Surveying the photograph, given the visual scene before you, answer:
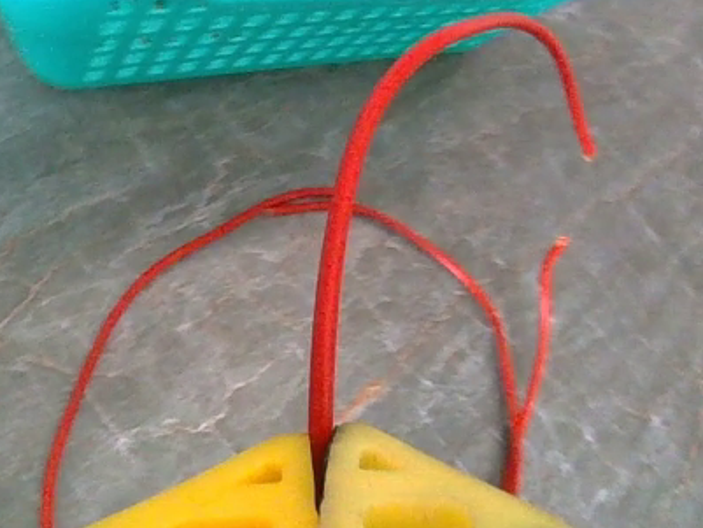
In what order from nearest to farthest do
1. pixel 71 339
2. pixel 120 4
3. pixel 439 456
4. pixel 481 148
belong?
pixel 120 4 < pixel 71 339 < pixel 439 456 < pixel 481 148

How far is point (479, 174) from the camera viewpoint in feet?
0.964

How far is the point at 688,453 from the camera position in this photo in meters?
0.292

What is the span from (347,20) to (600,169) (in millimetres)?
160

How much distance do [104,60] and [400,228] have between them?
0.404 ft

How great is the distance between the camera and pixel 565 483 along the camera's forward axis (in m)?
0.264

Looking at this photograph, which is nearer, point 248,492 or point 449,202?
point 248,492

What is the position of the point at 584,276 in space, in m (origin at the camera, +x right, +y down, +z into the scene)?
(0.099, 0.005, 0.299)

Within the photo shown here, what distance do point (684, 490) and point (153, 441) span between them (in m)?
0.209

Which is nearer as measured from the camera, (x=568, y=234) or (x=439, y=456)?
(x=439, y=456)

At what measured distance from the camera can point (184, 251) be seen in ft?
0.756

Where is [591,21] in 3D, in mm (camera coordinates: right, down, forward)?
(126, -127, 356)

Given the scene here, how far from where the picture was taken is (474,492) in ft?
0.245

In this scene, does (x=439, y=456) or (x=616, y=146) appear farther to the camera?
(x=616, y=146)

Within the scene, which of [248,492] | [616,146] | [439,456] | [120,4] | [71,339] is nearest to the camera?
[248,492]

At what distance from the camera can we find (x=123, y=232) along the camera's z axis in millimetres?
225

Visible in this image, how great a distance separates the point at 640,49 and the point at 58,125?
11.66 inches

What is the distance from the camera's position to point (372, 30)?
238mm

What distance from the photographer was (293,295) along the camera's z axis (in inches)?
9.57

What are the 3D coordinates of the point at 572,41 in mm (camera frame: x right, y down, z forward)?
(112, -113, 345)

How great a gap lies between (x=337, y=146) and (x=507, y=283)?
0.288 feet

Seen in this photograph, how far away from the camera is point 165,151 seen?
0.787ft

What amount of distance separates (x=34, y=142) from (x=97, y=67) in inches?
1.38
